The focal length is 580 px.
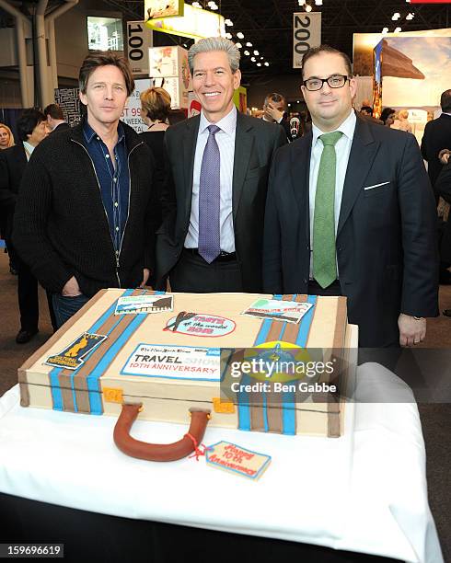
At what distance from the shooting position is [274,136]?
225 centimetres

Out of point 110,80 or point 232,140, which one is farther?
point 232,140

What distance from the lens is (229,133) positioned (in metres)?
2.24

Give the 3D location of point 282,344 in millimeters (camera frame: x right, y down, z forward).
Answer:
(102, 114, 1050)

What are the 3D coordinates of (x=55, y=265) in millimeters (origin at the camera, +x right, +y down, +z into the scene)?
(-571, -54, 1956)

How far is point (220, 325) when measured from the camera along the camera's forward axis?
116 centimetres

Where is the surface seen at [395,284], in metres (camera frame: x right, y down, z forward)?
(0.58, 0.01, 1.98)

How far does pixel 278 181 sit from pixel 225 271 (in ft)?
1.34

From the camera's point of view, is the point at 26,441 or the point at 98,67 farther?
the point at 98,67

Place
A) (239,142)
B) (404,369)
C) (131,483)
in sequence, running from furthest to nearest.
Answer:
(404,369) > (239,142) > (131,483)

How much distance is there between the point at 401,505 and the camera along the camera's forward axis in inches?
31.9

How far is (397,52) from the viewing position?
7.28m

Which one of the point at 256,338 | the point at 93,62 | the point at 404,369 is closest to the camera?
the point at 256,338

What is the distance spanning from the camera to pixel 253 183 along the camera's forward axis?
2.18 m

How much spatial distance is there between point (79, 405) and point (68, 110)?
707 cm

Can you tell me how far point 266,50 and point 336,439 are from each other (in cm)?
2947

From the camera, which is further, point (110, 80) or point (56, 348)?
point (110, 80)

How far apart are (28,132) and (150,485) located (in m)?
3.64

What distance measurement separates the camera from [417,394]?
3158 mm

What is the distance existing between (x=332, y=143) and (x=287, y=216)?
28 centimetres

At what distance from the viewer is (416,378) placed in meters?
3.21

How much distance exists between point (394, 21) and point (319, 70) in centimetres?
2363

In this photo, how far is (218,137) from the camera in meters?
2.24
